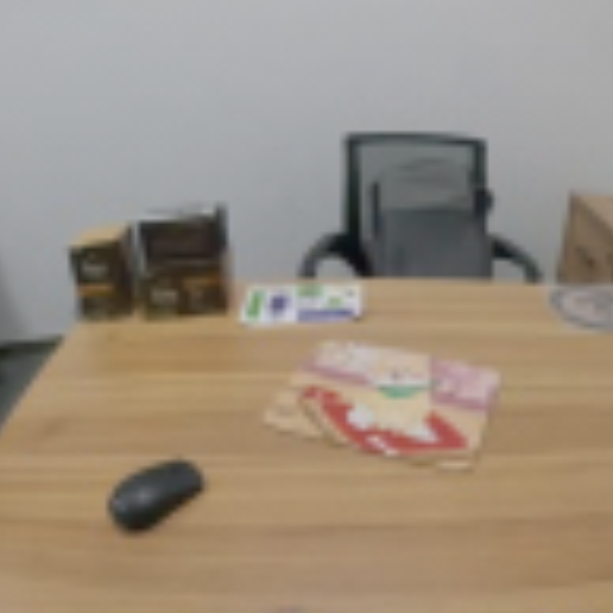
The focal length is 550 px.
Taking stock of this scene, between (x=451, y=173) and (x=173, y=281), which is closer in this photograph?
(x=173, y=281)

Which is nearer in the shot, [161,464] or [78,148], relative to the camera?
[161,464]

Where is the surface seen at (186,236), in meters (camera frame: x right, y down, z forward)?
(-0.193, -0.116, 0.867)

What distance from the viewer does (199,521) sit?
0.52 meters

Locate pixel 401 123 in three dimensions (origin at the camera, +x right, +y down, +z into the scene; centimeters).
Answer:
(30.4, -67.6, 191.6)

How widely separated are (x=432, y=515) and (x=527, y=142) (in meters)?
1.75

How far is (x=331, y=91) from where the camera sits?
1.89 metres

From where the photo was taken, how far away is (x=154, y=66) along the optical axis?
6.132ft

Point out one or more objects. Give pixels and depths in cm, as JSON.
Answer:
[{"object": "mouse", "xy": [154, 489], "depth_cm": 52.7}, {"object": "black office chair", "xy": [420, 211], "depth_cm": 149.9}]

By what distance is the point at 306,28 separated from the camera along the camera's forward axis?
1.79 metres

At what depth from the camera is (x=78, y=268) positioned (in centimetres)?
89.2

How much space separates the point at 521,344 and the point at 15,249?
7.244ft

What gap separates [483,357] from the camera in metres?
0.75

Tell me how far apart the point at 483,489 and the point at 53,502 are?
0.48 metres

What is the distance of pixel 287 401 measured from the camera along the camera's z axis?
0.68 metres

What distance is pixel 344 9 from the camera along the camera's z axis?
1.75 meters

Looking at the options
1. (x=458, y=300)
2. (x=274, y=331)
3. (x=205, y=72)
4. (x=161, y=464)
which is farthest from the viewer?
(x=205, y=72)

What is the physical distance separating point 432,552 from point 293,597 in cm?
13.6
